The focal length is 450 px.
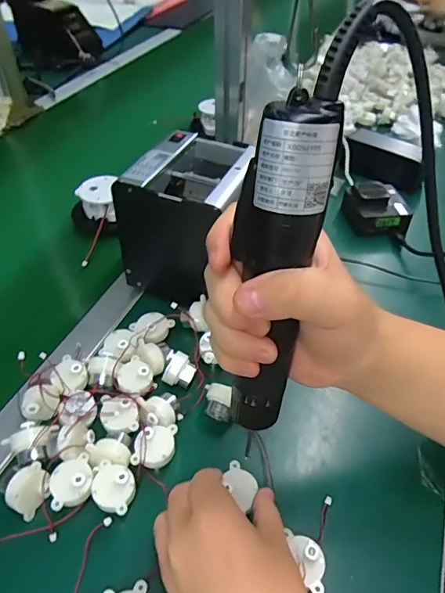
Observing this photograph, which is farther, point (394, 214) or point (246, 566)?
point (394, 214)

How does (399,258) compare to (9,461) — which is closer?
(9,461)

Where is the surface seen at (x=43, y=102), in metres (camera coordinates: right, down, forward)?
(-0.351, -0.382, 0.882)

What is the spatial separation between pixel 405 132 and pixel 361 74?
25.9 centimetres

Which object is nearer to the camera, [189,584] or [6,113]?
[189,584]

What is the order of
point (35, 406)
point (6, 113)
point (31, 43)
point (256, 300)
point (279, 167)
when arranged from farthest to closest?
point (31, 43), point (6, 113), point (35, 406), point (256, 300), point (279, 167)

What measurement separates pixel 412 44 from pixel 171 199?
0.242 m

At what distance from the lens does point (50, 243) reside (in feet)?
3.328

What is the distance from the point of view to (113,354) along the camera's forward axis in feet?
1.405

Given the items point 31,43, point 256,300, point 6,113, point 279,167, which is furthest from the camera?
point 31,43

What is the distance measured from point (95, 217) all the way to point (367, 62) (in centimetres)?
77.6

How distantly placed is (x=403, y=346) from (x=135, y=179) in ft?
0.921

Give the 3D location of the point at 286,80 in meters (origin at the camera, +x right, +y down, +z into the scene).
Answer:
(0.086, -0.292, 0.605)

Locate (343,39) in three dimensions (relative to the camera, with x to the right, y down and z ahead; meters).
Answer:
(0.051, -0.107, 0.188)

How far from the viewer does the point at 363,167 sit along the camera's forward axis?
2.409ft

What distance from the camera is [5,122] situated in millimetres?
784

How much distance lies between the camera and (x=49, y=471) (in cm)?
35.6

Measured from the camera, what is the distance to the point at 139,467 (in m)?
0.365

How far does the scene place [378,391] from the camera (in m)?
0.295

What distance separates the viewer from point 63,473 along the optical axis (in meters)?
0.351

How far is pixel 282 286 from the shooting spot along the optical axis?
219 millimetres

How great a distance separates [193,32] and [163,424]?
4.200 feet

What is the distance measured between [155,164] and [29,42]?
2.549 feet
